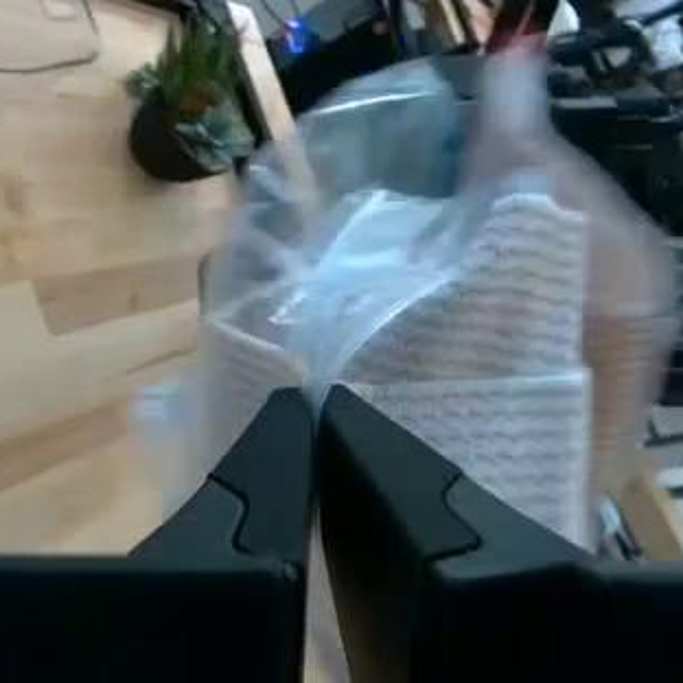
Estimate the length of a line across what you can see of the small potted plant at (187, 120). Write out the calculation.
Physical size ≈ 13.0 cm
Edges: (174, 30), (196, 177)
Size in the image = √((196 − 174)² + (177 − 30)²) = 149 px
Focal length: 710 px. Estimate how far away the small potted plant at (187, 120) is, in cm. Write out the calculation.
Depth = focal length × physical size ÷ size in the image = 710 × 13.0 ÷ 149 = 61.9 cm
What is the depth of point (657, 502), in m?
3.688
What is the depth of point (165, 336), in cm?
61.8
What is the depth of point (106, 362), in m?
0.554
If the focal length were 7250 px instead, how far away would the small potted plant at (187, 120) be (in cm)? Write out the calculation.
Depth = focal length × physical size ÷ size in the image = 7250 × 13.0 ÷ 149 = 632.6 cm
